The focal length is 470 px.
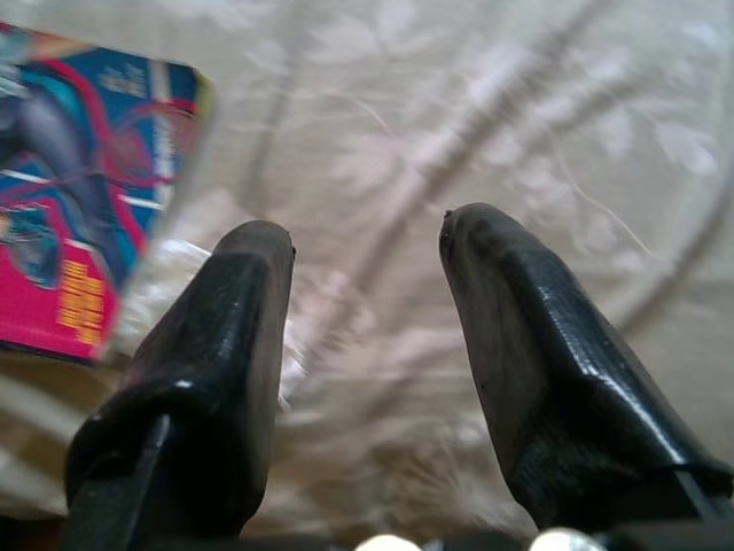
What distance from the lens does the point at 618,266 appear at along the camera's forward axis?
0.832ft

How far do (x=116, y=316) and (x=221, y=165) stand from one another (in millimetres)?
90

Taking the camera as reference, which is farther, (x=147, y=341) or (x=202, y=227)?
(x=202, y=227)

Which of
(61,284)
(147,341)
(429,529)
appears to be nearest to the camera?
(147,341)

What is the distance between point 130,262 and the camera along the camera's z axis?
207 mm

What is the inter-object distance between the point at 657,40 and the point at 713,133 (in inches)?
2.86

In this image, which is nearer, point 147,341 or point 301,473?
point 147,341

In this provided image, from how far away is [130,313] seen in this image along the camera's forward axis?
20.3 centimetres

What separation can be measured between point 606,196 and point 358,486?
0.209 m

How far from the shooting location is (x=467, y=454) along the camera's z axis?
0.753 feet

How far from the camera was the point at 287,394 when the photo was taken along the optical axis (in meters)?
0.216

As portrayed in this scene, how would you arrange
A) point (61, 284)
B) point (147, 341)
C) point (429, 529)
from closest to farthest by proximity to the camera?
point (147, 341) < point (61, 284) < point (429, 529)

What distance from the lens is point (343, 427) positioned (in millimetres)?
221

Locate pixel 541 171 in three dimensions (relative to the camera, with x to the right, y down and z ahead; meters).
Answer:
(0.102, -0.058, 0.266)

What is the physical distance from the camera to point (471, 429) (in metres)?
0.229

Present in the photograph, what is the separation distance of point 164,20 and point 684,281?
32.8 cm

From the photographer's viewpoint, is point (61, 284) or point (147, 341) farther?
point (61, 284)

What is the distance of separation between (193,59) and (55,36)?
0.066 meters

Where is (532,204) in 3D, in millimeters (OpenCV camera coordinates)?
(94, -38, 259)

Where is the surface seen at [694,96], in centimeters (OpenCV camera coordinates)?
(20.8, -11.1, 29.0)

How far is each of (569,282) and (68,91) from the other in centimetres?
25.7

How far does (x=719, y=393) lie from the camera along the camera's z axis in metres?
0.243

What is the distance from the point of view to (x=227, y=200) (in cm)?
23.4
